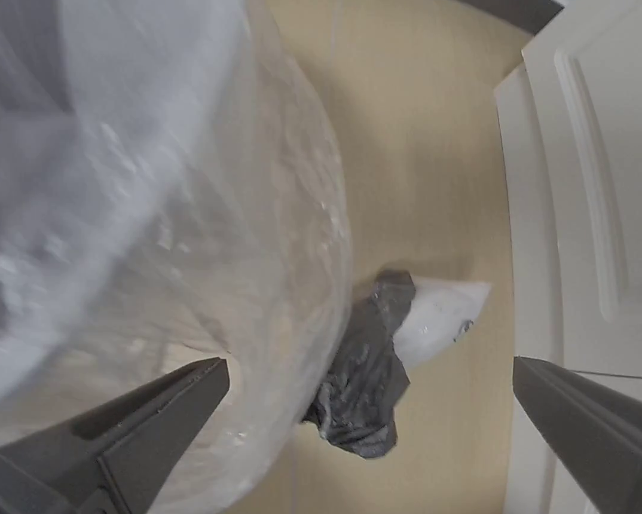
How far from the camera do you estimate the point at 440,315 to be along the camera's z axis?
24.8 centimetres

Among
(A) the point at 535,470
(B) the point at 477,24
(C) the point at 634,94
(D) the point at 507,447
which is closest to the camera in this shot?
(C) the point at 634,94

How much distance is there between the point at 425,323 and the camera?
0.25 m

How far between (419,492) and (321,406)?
21.6 cm

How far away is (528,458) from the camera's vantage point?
0.29 metres

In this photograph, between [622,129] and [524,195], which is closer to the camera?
[622,129]

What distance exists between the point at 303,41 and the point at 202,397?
41.2 cm

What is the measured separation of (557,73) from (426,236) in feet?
0.81

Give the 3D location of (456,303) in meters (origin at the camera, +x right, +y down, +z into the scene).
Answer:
(0.113, 0.041, 0.248)

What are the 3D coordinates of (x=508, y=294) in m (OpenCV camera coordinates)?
(0.232, 0.053, 0.347)

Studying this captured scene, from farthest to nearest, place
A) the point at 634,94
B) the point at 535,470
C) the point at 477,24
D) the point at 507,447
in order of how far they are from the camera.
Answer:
the point at 477,24 > the point at 507,447 > the point at 535,470 > the point at 634,94

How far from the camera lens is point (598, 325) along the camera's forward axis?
21.2 centimetres

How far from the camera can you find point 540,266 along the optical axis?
0.989ft

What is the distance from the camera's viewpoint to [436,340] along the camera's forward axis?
25.0 centimetres

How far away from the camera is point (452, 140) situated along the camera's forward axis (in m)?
0.36

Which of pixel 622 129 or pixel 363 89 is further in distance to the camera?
pixel 363 89

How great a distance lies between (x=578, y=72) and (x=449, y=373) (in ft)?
1.19

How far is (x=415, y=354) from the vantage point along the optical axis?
251 mm

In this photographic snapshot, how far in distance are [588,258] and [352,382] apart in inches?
9.49

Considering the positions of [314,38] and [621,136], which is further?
[314,38]

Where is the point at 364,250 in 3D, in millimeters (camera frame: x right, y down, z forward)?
(45, -7, 325)

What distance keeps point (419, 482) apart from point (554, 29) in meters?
0.55

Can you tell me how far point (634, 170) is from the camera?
0.17m
